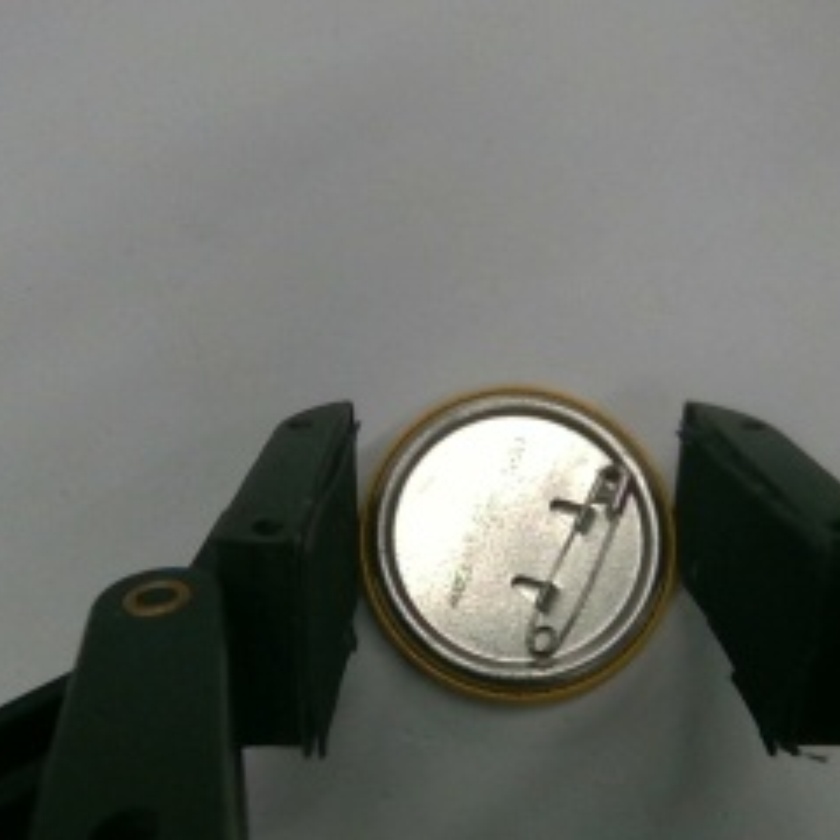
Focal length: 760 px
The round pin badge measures 3.6 centimetres across.
